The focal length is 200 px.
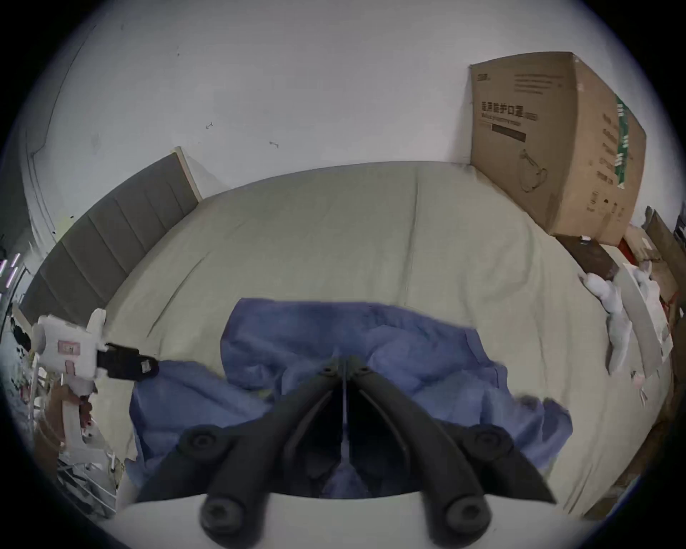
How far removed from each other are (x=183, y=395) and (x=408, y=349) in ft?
0.99

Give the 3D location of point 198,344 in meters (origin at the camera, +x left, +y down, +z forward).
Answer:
(0.240, 0.115, 0.269)

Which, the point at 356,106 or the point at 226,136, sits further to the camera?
the point at 226,136

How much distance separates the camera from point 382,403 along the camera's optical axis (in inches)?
2.58

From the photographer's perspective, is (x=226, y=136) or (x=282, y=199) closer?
(x=282, y=199)

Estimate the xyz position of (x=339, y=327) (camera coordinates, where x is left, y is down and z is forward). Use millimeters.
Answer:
(4, 66, 250)

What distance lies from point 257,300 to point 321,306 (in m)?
0.11

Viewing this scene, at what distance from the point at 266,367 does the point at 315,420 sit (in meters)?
0.19

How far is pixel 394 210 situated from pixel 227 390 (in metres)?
0.48

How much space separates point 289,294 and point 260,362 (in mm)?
122

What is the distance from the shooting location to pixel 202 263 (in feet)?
1.44

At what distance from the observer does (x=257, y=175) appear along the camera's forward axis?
91.8cm

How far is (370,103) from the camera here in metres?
0.64

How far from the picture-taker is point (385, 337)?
0.751 ft

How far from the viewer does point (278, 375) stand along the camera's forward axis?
21.7 cm

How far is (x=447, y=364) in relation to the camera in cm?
19.7

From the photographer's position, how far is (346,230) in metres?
0.43

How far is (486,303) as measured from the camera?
24.6 cm

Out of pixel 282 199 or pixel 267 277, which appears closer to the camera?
pixel 267 277

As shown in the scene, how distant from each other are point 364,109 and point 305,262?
752mm

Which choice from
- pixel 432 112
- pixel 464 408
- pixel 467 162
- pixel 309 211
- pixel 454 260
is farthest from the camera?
pixel 467 162

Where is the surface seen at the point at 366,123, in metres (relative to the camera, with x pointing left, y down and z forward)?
(-0.102, -0.651, 0.710)

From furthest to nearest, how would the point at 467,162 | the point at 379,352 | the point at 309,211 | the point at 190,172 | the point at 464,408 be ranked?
the point at 190,172
the point at 467,162
the point at 309,211
the point at 379,352
the point at 464,408
